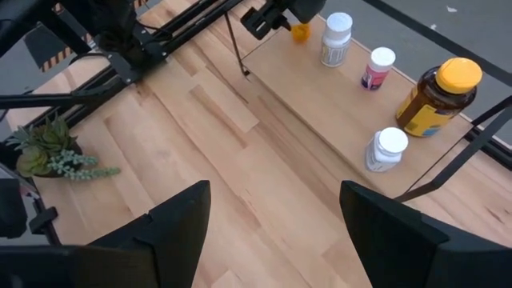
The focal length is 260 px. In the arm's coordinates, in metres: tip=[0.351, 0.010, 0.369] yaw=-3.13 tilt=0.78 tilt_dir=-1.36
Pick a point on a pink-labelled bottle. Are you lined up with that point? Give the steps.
Pink-labelled bottle: pixel (378, 67)
Where the gripper would land if lowered vertically: (301, 239)
Gap right in the picture ≈ 0.144 m
Gap up in the picture ≈ 0.261 m
Picture right, in the arm's axes = (cos(yaw), sin(yaw)) = (cos(-3.13), sin(-3.13)) = (-1.000, -0.012)
Picture up, in the arm's axes = (-sin(yaw), cos(yaw)) = (0.012, -1.000)
Move = gap right × picture right + gap up × picture up = 0.144 × (-1.000, -0.012) + 0.261 × (0.012, -1.000) = (-0.141, -0.263) m
Goal = tip + move = (0.351, 0.010) + (-0.141, -0.263) = (0.210, -0.253) m
Distance to move = √((-0.141)² + (-0.263)²) = 0.298 m
Lined up (within 0.02 m)? 0.298 ≥ 0.02, so no
